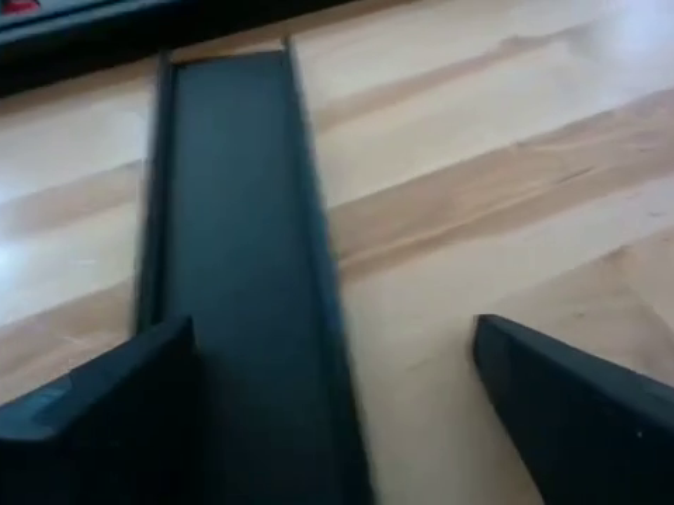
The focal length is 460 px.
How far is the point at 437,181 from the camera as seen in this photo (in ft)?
0.489

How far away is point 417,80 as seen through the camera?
0.177 metres

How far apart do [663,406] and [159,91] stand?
174 millimetres

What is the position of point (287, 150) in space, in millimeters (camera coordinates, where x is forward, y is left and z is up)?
(154, 17, 34)

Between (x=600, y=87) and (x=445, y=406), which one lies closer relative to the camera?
(x=445, y=406)

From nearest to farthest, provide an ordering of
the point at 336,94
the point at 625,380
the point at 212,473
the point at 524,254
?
the point at 625,380 < the point at 212,473 < the point at 524,254 < the point at 336,94

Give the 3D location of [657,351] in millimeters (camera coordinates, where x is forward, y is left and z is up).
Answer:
(119, -79, -25)

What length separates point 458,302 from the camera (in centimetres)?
12.5

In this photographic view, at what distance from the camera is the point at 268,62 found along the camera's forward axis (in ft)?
0.594

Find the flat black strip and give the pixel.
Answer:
(230, 267)

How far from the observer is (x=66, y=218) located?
137mm

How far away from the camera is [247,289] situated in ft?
0.409

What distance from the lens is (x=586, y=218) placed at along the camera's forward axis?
0.465 feet

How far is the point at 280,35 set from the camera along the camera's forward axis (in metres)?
0.192

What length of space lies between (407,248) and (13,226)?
123mm

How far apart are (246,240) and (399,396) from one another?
6.1cm

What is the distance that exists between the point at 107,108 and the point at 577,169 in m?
0.168
